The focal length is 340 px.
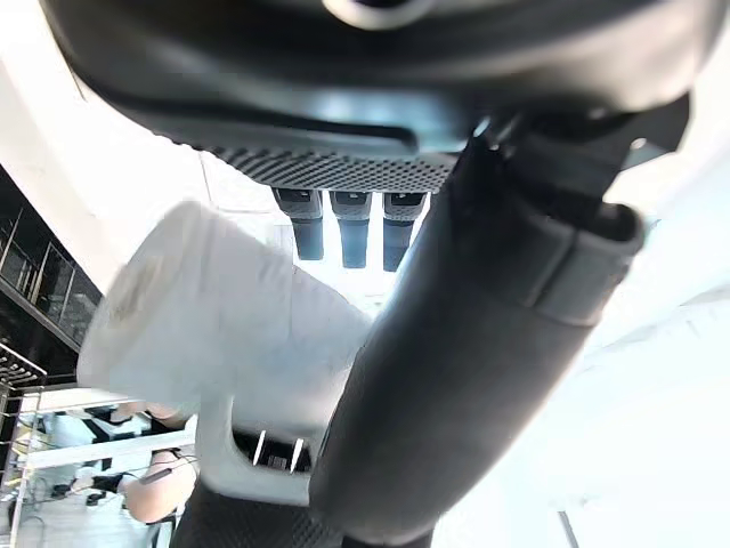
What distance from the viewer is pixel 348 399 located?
7.3cm

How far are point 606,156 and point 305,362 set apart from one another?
8.6cm

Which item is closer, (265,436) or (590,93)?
(590,93)

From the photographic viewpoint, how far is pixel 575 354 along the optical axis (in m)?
0.055

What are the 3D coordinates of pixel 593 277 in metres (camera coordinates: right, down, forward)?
(0.029, -0.002, 0.046)

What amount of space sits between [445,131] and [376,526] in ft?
0.277

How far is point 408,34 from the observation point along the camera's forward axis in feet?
0.128

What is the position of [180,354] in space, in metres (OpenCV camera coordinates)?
(-0.062, 0.020, 0.104)

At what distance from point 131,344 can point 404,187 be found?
0.098 m

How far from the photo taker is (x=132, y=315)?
0.109 metres

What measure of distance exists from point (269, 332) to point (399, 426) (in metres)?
0.056

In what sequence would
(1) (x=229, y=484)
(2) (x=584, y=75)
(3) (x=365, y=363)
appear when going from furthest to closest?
(1) (x=229, y=484)
(3) (x=365, y=363)
(2) (x=584, y=75)

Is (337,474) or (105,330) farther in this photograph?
(105,330)

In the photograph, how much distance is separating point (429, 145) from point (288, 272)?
67 mm

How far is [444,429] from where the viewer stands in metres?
0.060

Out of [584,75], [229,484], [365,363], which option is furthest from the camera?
[229,484]

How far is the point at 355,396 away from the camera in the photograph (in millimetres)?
70

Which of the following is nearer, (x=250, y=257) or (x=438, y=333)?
(x=438, y=333)

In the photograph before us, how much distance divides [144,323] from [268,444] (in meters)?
0.055

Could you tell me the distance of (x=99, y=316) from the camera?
4.41 inches

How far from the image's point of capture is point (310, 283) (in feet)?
0.352

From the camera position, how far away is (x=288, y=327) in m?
0.103

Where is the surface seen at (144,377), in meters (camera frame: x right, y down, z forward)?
(-0.074, 0.027, 0.105)
